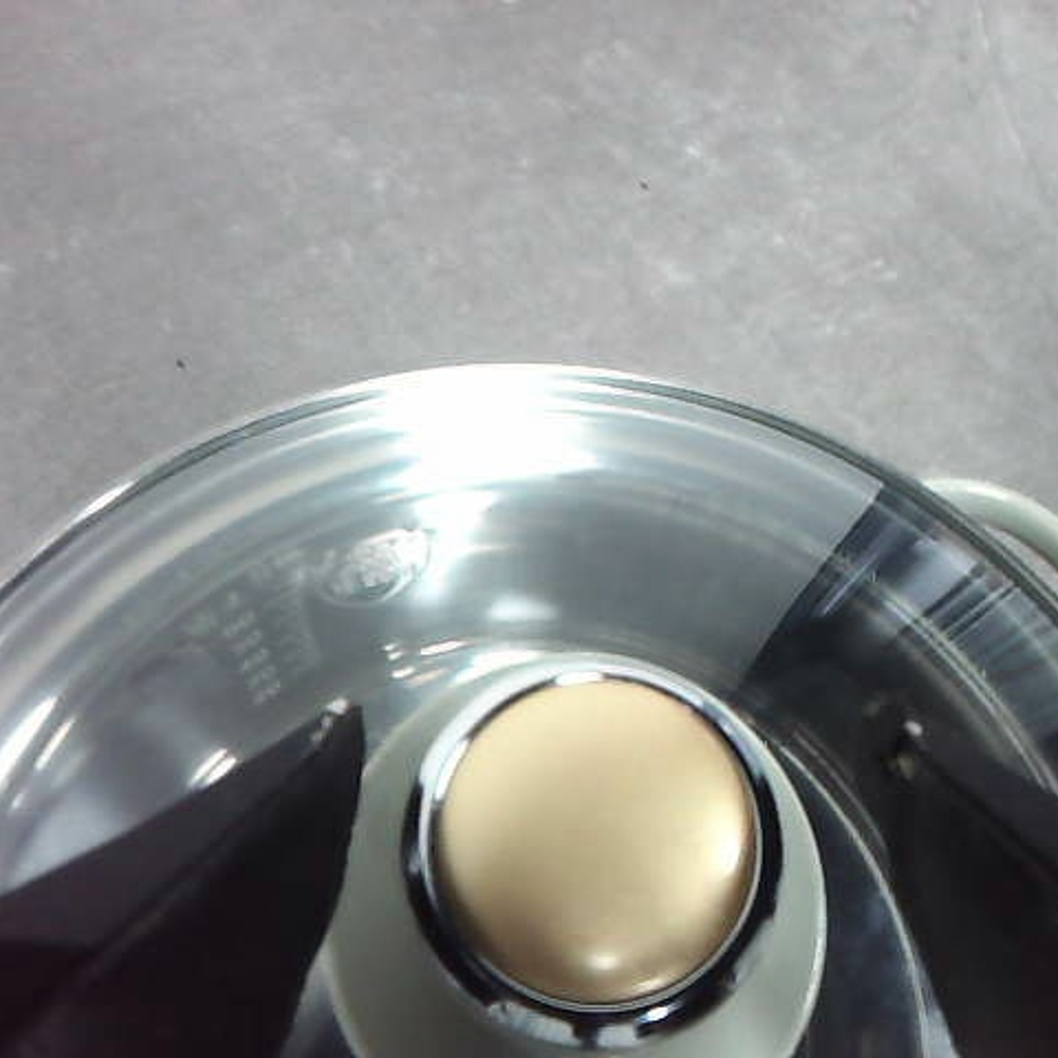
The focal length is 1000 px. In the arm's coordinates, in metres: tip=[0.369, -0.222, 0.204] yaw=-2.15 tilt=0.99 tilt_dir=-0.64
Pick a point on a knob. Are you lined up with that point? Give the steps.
Knob: pixel (594, 827)
Going straight down, the gripper lands at: (613, 733)
Error right in the image ≈ -0.003 m
Error up in the image ≈ -0.015 m
Image right, in the arm's axes = (cos(yaw), sin(yaw)) = (cos(-2.15), sin(-2.15)) = (-0.547, -0.837)
Image up, in the arm's axes = (-sin(yaw), cos(yaw)) = (0.837, -0.547)
Move = error right × image right + error up × image up = -0.003 × (-0.547, -0.837) + (-0.015) × (0.837, -0.547) = (-0.011, 0.011) m
Target = tip + move = (0.369, -0.222) + (-0.011, 0.011) = (0.358, -0.211) m
Distance to move = √((-0.011)² + 0.011²) = 0.016 m
Lined up (within 0.02 m)? 0.016 < 0.02, so yes
